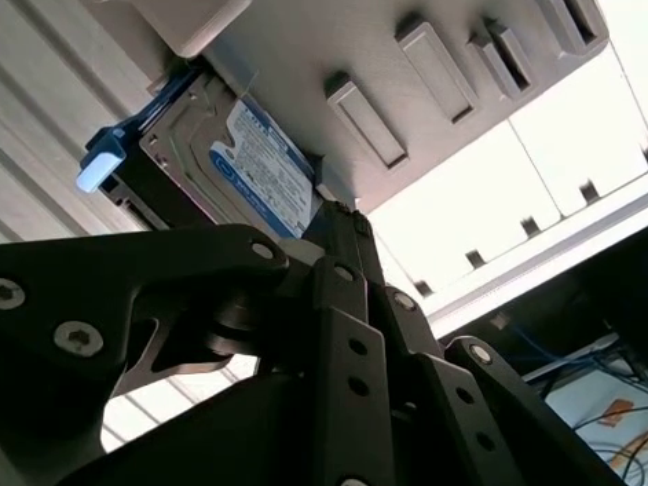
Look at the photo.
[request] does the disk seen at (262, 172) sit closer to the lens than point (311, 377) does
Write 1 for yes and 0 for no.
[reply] 0
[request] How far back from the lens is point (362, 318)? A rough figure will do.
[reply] About 11 cm
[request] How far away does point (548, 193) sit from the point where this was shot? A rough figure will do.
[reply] About 34 cm
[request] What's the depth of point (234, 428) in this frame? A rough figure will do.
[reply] About 8 cm
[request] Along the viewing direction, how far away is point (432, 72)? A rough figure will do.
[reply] About 30 cm
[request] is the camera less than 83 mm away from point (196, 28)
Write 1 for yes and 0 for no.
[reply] 0
